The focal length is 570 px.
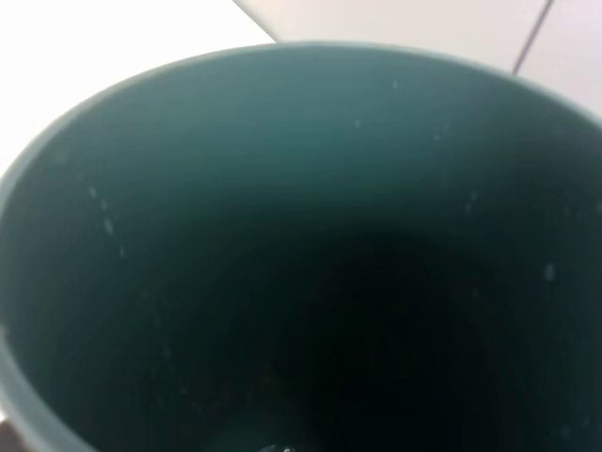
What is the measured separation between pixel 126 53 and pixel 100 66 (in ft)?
0.103

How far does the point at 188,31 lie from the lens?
55.4 cm

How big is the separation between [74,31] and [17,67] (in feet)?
0.238

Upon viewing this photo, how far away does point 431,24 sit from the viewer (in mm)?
419

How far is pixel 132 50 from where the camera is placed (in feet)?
1.679

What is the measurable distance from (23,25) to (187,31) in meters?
0.143

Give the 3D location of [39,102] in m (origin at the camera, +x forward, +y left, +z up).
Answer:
(0.439, 0.200, 0.095)

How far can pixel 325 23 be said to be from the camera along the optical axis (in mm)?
516

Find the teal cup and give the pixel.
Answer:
(301, 255)

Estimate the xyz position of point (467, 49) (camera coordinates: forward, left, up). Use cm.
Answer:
(40.4, -11.5, 12.4)

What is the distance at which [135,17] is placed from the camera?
54.9 cm

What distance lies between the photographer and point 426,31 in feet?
1.397

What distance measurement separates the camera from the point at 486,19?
1.248 feet

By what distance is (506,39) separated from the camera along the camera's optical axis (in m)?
0.378
